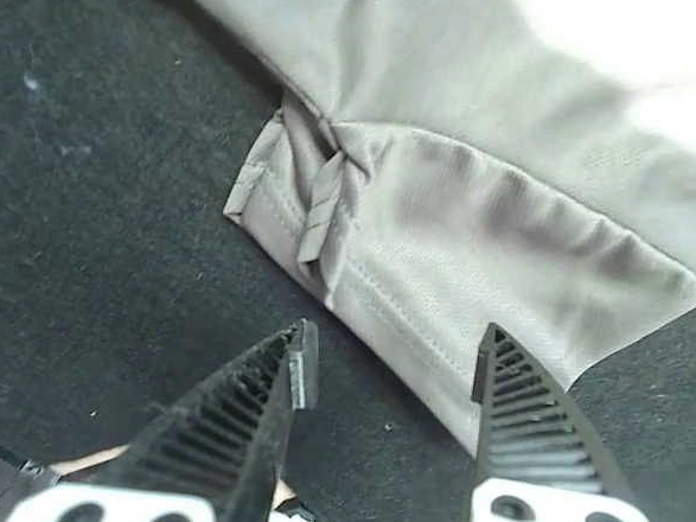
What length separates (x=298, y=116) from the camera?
0.17m

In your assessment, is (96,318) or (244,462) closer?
(244,462)

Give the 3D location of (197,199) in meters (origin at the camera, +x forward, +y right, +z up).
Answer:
(0.175, -0.049, 0.020)

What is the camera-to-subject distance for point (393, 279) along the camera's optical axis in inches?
7.22

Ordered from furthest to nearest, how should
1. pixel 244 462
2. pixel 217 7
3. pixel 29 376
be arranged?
pixel 29 376, pixel 217 7, pixel 244 462

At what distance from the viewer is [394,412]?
203 mm

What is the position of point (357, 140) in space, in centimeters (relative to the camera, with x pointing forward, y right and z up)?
(16.7, 0.3, 3.8)

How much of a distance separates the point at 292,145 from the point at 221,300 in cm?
6.0

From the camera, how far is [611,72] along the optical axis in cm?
16.3

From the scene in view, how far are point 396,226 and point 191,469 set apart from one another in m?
0.11

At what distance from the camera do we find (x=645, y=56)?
0.528 feet

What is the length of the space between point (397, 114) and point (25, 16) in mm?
112

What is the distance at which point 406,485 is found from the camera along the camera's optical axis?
215mm

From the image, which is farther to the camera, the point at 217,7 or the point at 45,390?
the point at 45,390

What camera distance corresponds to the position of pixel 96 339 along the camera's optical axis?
19.1cm

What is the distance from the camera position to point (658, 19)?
15.8cm

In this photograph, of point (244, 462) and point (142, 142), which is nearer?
point (244, 462)

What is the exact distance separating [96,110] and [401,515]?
18.8 centimetres

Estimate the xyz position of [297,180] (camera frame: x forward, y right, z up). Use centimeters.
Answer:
(17.2, -1.6, 2.6)

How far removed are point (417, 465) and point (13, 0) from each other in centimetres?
20.8

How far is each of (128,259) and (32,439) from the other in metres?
0.09

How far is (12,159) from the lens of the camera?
169 mm

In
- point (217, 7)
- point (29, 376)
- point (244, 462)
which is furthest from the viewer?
point (29, 376)
